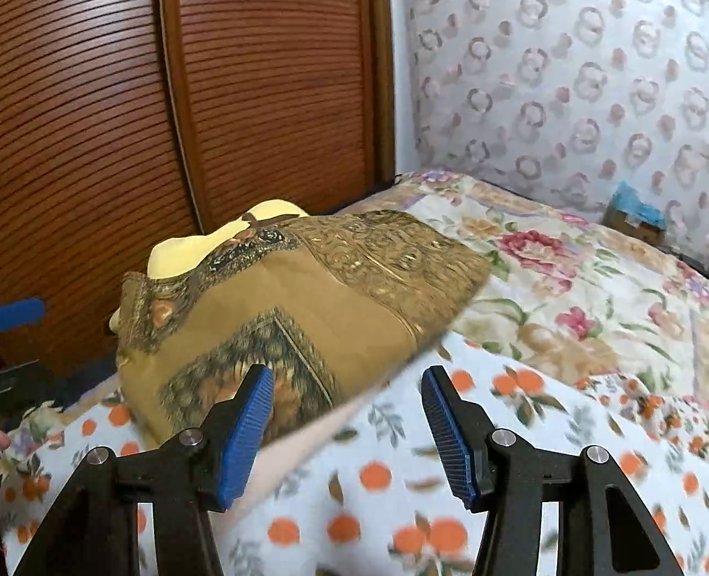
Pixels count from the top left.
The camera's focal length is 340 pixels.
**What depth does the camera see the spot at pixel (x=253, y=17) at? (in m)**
The depth is 0.615 m.

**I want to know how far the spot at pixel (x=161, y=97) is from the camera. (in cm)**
I'd say 56.8 cm.

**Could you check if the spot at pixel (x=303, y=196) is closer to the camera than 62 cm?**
No

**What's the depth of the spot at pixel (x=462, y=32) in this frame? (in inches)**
About 51.4 in from the camera.

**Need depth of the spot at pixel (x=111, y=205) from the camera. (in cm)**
57.7 cm.

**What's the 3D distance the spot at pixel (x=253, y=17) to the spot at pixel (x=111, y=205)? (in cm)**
56.5 cm

